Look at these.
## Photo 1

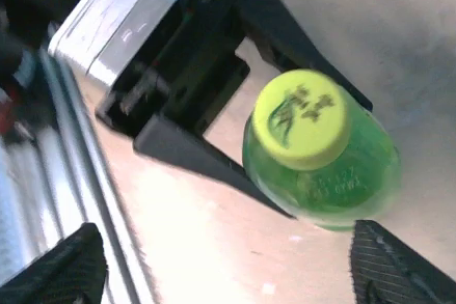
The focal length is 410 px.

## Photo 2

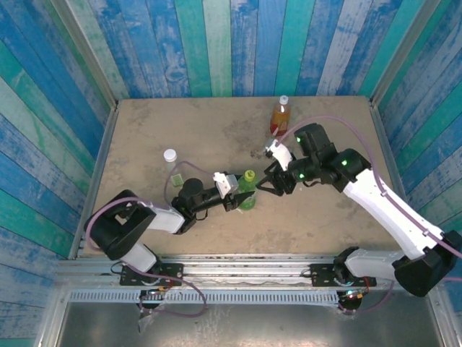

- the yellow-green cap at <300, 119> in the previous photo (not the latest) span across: 3 centimeters
